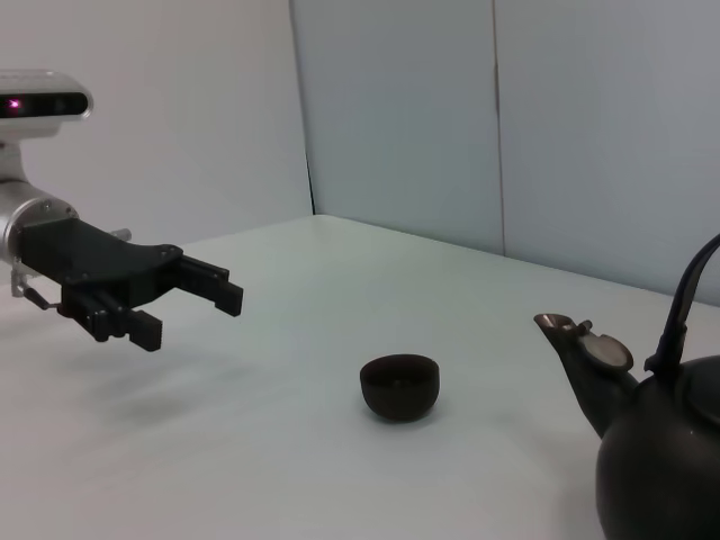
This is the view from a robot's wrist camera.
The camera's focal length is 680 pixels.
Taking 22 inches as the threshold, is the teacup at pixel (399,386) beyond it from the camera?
No
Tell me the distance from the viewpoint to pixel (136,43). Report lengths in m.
0.85 meters
